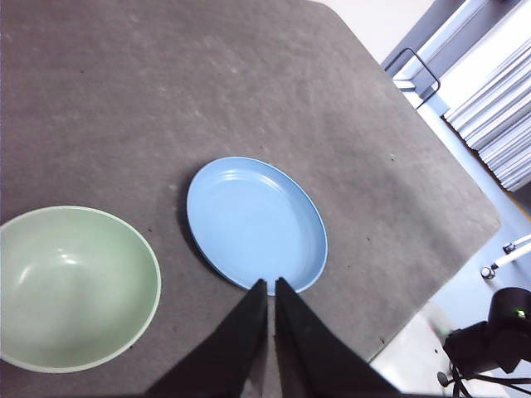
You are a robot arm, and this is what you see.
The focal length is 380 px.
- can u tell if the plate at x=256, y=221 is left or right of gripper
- Should be left.
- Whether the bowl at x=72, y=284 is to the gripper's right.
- no
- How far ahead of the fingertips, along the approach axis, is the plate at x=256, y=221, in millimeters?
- 349mm more.
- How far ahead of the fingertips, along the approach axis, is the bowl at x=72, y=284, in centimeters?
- That'd be 19.4cm.
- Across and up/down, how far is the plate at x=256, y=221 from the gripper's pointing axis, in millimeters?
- Go 21mm left and 130mm down.
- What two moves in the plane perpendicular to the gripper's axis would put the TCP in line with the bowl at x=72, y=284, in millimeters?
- Go 184mm left and 125mm down.
